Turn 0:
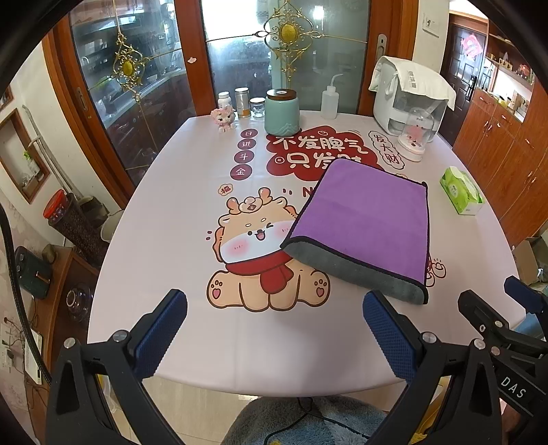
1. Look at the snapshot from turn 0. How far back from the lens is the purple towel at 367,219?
41.6 cm
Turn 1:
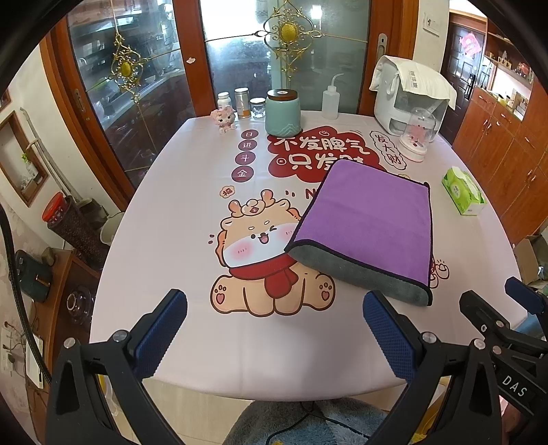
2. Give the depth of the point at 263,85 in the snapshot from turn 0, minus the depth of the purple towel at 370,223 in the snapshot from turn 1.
28.9 cm
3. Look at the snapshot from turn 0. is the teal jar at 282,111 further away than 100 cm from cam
no
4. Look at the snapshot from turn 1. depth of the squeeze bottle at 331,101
63.1 cm
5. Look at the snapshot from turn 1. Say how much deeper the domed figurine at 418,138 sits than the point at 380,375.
26.2 cm
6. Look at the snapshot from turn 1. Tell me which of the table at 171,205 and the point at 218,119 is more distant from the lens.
the point at 218,119
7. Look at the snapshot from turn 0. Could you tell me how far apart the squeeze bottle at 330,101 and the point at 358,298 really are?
66.7 cm
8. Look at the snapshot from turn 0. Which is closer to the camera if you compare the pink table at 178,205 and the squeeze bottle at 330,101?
the pink table
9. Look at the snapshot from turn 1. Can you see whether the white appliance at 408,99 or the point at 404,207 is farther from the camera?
the white appliance at 408,99
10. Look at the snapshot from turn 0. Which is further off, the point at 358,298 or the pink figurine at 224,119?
the pink figurine at 224,119
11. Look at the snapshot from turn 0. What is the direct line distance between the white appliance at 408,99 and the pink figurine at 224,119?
64.8 cm
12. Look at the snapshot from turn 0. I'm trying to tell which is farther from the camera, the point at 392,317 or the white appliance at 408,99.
the white appliance at 408,99
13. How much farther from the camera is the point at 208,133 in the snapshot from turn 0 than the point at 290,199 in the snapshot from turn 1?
19.5 cm
